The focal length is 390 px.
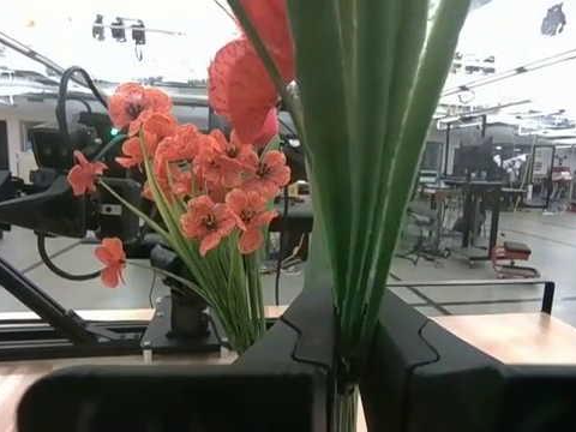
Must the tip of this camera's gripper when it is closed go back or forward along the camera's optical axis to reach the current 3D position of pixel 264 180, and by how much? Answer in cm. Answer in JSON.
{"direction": "forward", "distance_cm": 14.5}

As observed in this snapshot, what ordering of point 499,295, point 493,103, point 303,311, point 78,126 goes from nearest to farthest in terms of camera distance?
point 303,311, point 78,126, point 499,295, point 493,103

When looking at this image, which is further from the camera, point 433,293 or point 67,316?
point 433,293

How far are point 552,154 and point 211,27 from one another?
4225mm

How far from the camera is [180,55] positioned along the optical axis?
449.4 centimetres

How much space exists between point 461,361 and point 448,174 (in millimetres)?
5107

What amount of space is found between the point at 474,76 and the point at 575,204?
193.2 cm

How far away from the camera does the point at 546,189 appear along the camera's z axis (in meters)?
4.503

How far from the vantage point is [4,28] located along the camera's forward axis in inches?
155.80

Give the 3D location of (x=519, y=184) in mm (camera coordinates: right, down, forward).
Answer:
(2792, -384, 4566)

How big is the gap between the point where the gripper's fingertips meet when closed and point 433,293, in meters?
3.566

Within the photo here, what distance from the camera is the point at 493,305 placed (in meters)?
3.136

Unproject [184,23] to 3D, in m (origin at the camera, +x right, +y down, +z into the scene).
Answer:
(-1.167, -2.174, 4.423)

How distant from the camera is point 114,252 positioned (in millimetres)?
298

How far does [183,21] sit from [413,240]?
3.732m

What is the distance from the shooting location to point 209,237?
9.05 inches

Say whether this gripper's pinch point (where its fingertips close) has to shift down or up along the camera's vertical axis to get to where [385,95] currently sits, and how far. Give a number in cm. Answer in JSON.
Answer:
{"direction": "up", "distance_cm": 4.1}

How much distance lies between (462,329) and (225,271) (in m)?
0.210

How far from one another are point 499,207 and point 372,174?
520.5 centimetres

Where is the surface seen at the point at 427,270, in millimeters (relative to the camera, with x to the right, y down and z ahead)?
(1461, 570, 3998)

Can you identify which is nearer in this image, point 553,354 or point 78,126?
point 553,354

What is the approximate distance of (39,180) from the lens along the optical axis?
0.409 metres

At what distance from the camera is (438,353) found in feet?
0.199

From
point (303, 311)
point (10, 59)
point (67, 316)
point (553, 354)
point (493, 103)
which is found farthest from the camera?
point (493, 103)

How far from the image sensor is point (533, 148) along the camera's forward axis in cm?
450.2

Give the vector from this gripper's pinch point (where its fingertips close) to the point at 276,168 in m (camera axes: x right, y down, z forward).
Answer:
(-0.022, -0.050, 0.152)

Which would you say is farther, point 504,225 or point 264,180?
point 504,225
